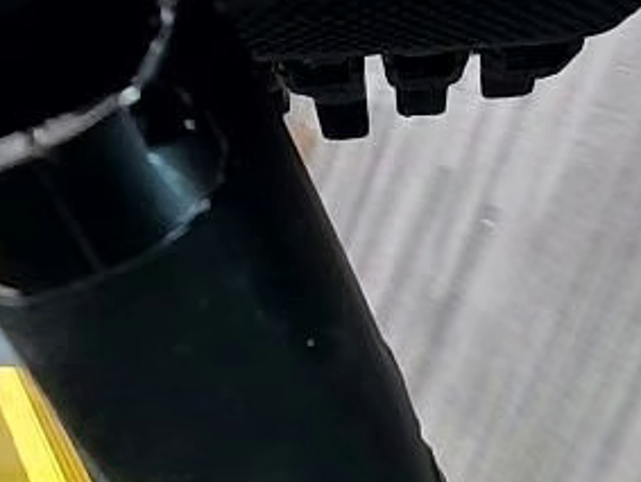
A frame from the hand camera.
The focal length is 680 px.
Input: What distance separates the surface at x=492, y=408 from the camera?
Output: It's 30.1 in away.
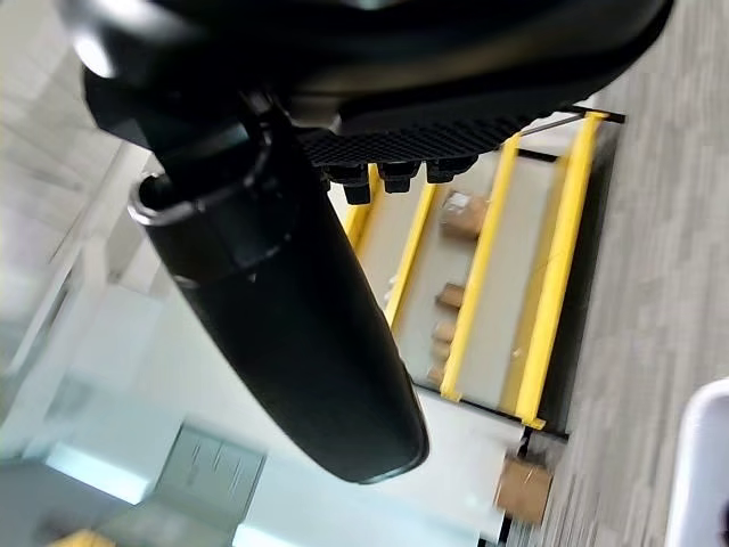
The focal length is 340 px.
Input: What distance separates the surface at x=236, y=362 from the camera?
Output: It's 2.5 in away.
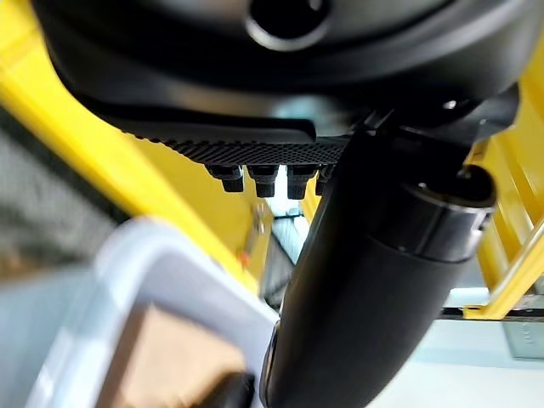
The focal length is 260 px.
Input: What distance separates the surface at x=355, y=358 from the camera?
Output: It's 2.6 in away.
